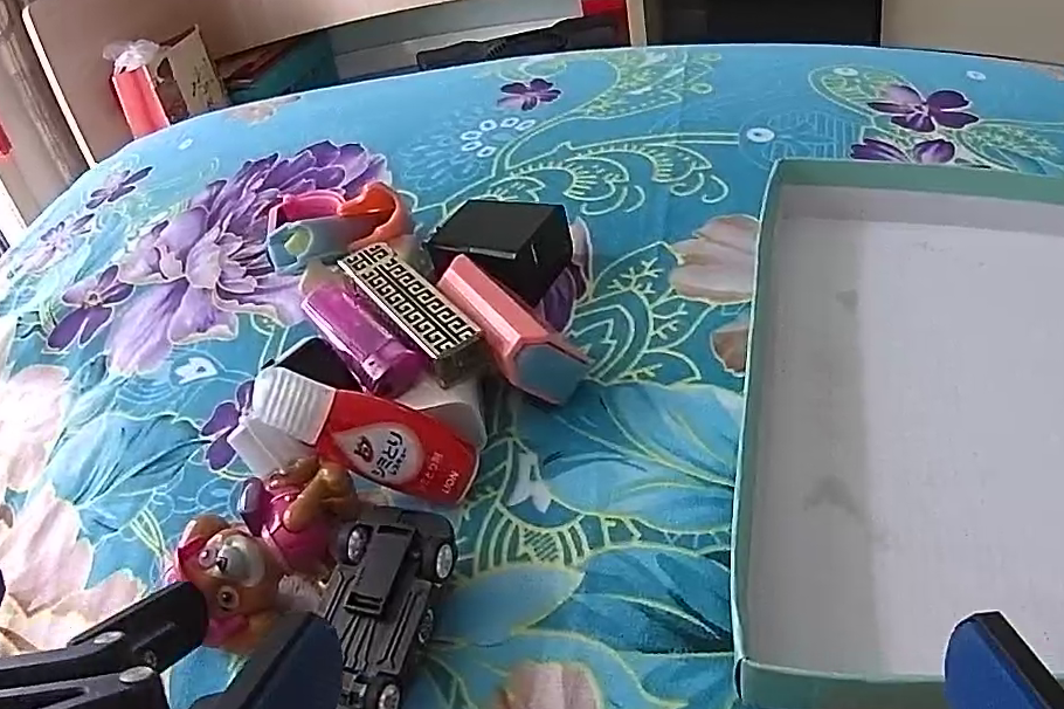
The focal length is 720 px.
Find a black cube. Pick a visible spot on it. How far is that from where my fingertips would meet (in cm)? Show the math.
Where the fingertips would meet: at (644, 610), depth: about 12.9 cm
Black cube: at (515, 239), depth: about 28.8 cm
Ahead = object depth - fingertip depth = 28.8 - 12.9 = 15.9 cm
Right of the fingertips: about -5.2 cm
Down from the fingertips: about -10.8 cm
Total distance = sqrt(ahead^2 + right^2 + down^2) = sqrt(15.9^2 + (-5.2)^2 + (-10.8)^2) = 19.9 cm
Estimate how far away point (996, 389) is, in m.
0.235
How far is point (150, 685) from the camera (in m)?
0.113
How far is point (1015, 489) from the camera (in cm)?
20.8
